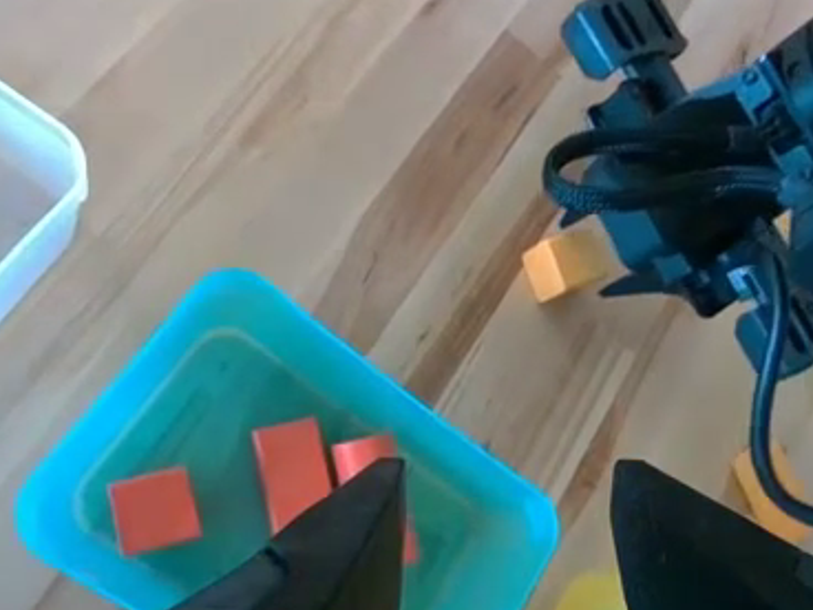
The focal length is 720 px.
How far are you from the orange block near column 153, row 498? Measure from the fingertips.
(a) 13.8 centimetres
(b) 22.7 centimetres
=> b
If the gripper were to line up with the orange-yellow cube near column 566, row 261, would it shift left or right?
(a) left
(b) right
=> b
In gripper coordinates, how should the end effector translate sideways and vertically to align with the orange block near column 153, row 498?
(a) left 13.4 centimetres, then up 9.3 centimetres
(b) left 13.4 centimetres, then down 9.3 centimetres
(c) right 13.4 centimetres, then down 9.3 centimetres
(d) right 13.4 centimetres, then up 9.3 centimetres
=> b
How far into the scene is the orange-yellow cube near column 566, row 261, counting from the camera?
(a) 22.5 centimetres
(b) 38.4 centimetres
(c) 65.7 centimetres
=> b
